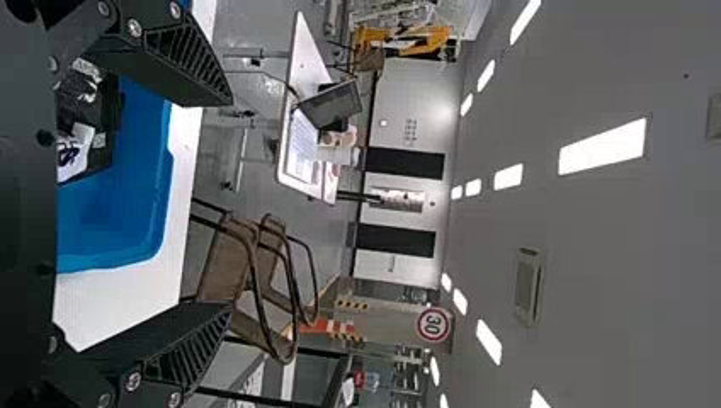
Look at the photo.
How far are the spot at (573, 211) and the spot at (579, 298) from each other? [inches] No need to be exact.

approx. 31 in

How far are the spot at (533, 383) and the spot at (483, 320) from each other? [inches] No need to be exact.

approx. 82 in

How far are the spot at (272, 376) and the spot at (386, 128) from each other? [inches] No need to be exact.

approx. 250 in

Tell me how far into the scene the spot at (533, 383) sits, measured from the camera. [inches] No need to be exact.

approx. 149 in

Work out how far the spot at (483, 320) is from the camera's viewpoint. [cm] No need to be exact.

approx. 588 cm

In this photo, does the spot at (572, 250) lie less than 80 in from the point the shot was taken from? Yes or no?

no

